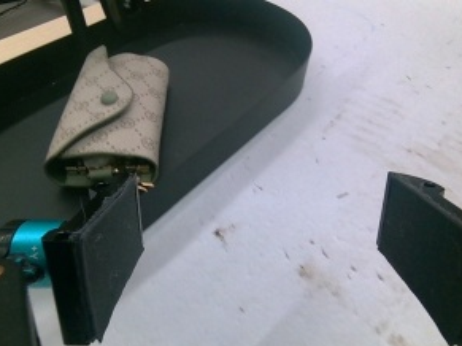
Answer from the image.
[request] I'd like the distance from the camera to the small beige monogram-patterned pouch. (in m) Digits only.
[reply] 0.190
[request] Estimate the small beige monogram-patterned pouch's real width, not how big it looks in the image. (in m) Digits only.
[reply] 0.058
